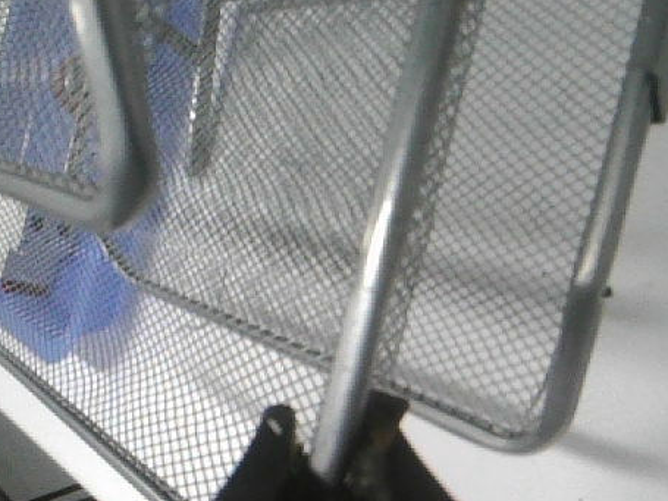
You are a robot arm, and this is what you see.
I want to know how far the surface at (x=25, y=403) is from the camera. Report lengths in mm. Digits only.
459

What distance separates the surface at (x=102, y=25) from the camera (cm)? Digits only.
7.4

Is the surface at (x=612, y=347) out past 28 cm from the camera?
no

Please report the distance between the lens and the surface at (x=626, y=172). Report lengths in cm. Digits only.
14.2

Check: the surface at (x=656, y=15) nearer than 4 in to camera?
no

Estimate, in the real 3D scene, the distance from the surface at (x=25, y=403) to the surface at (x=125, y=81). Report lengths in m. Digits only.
0.434

